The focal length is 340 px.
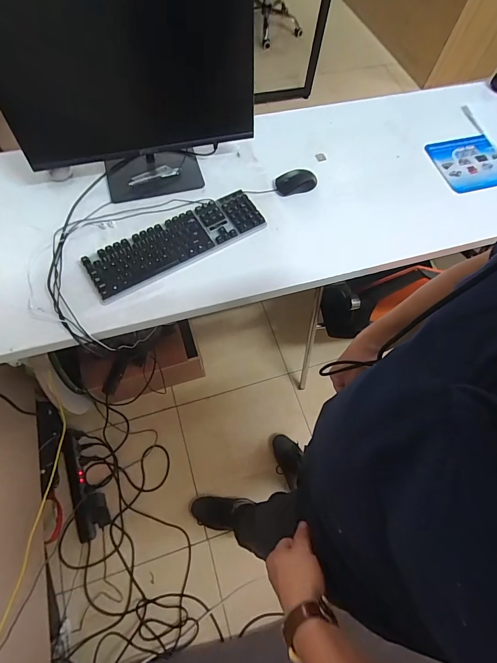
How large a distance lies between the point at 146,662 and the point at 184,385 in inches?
34.71

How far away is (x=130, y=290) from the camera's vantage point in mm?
745

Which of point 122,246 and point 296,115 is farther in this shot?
point 296,115

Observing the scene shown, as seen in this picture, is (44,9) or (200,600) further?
(200,600)

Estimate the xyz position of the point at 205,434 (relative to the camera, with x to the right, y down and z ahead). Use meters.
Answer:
(-0.179, 0.426, 1.384)

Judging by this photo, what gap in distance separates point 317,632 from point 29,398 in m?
1.101

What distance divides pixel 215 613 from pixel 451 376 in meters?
1.311

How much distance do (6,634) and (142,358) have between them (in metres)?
0.753

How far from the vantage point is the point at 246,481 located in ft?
4.318

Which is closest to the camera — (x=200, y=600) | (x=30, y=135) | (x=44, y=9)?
(x=44, y=9)

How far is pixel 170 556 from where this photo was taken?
3.965ft

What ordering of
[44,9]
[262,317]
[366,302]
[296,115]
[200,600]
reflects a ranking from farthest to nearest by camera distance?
[262,317] > [200,600] > [296,115] > [366,302] > [44,9]

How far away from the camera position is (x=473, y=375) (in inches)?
9.06

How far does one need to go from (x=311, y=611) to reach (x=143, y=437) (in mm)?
1068

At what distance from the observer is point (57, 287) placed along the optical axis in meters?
0.741

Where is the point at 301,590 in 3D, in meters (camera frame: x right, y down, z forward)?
(0.068, 0.331, 0.429)

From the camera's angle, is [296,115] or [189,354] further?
[189,354]

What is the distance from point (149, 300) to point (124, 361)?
516 millimetres

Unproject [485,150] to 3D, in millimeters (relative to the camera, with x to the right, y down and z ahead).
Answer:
(707, -539, 1000)

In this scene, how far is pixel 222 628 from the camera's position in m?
1.117

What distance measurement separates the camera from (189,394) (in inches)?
56.34

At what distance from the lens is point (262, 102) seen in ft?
7.320

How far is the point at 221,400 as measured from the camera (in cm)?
144.5
